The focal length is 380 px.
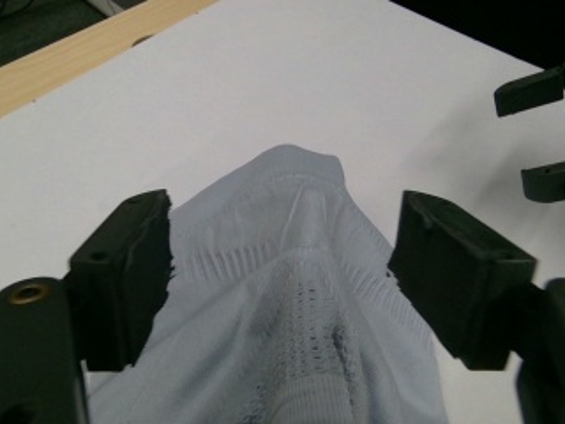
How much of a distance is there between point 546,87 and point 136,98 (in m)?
0.319

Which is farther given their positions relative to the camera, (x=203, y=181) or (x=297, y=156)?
(x=203, y=181)

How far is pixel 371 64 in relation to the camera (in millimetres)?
402

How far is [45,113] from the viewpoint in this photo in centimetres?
31.6

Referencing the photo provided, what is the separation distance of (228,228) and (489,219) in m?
0.214

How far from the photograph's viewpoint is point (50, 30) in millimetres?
1470

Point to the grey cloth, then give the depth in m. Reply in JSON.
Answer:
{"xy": [281, 310], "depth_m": 0.133}

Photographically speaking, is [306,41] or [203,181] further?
[306,41]

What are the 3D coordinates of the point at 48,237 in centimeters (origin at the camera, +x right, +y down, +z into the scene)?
(-16.1, 1.8, 25.3)

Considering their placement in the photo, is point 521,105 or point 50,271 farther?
point 521,105

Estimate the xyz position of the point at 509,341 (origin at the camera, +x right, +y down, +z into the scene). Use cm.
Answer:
(4.4, 2.5, 7.7)

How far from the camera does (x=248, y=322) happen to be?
0.475 ft

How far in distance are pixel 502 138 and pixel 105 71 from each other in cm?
37.4

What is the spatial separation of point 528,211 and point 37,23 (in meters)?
1.834

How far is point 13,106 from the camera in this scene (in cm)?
35.0

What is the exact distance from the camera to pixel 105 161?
0.294 meters

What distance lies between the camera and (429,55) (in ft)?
1.385

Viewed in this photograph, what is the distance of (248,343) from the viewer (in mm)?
142
